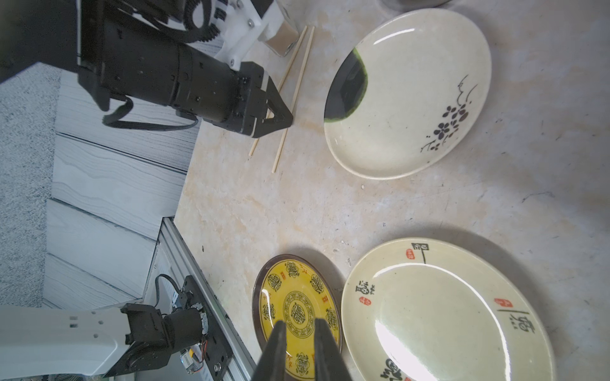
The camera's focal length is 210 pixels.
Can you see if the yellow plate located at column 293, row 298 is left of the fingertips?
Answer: Yes
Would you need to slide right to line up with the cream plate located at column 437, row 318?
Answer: Yes
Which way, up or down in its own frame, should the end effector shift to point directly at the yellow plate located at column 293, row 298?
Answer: Down
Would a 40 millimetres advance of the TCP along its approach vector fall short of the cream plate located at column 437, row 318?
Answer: Yes
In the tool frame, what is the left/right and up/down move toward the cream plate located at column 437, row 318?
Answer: Right: 120 millimetres, then down: 82 millimetres
